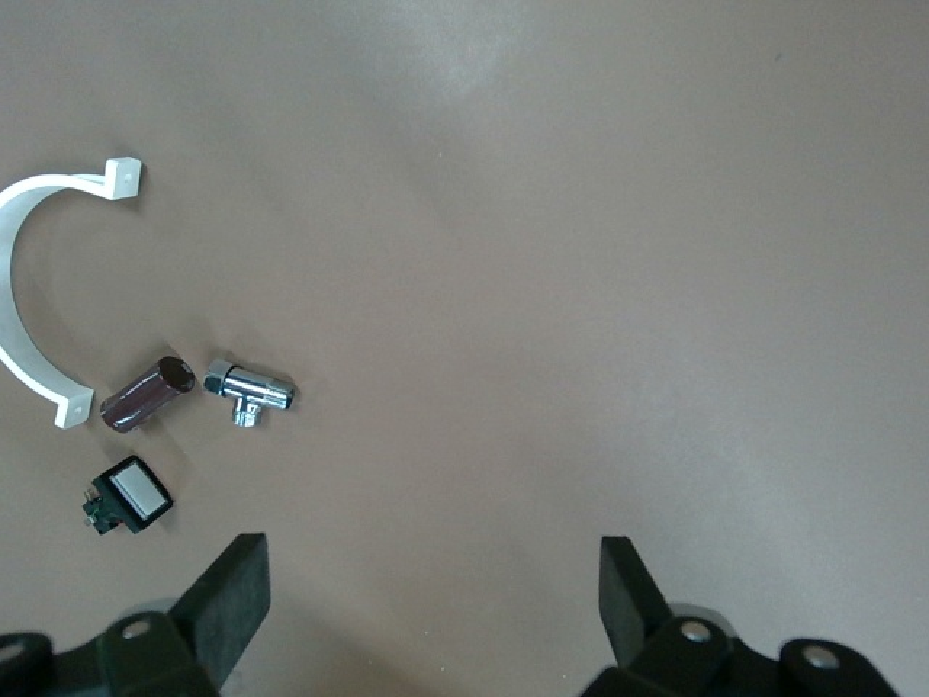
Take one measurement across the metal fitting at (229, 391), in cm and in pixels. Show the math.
True span ≈ 4.9 cm
Endpoints: (203, 382), (272, 408)
Span in the image = sqrt((272 - 203)^2 + (408 - 382)^2) = 74 px
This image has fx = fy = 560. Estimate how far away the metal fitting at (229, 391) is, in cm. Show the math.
Depth = focal length * true span / span in the image = 560 * 4.9 / 74 = 37.1 cm
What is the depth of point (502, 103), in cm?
34.2
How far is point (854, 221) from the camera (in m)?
0.337
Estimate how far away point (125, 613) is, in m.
0.469
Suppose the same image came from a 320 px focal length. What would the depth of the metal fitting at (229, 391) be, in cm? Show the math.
Depth = focal length * true span / span in the image = 320 * 4.9 / 74 = 21.2 cm
